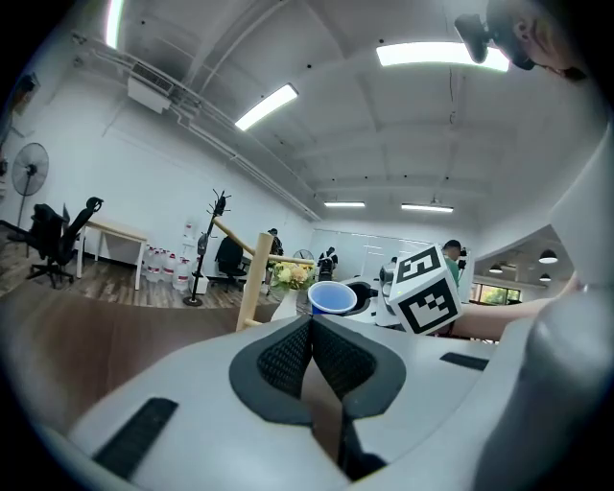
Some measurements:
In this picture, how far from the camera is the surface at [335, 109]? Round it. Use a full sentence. The depth of the surface at [335, 109] is 201 cm.
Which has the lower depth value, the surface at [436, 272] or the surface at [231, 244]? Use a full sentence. Depth-wise, of the surface at [436, 272] and the surface at [231, 244], the nearer is the surface at [436, 272].
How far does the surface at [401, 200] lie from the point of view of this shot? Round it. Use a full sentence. Measured from the camera, the surface at [401, 200] is 404 cm away.
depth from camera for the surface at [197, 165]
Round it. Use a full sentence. From the lens, the surface at [197, 165] is about 228 cm away.
